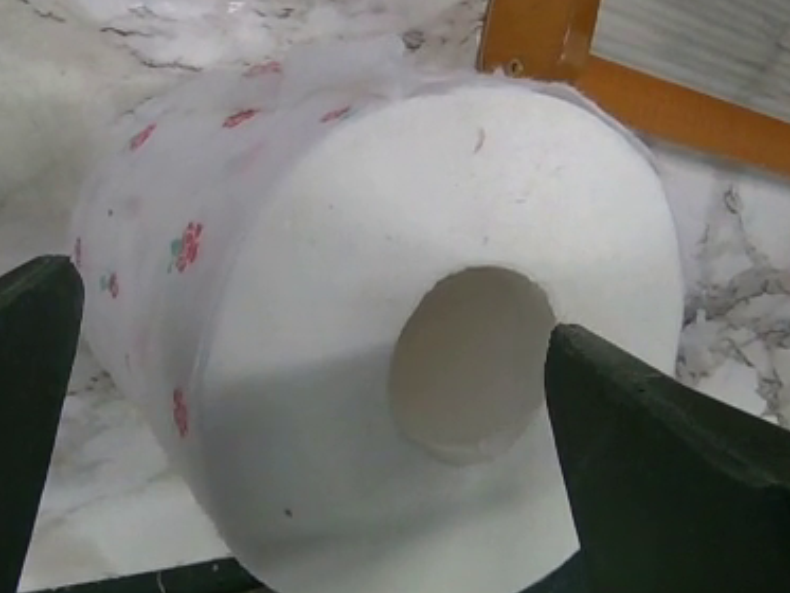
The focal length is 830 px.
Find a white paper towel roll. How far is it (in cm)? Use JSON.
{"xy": [337, 242], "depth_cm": 13.8}
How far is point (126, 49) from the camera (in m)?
0.228
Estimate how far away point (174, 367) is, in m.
0.142
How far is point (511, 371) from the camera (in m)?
0.166
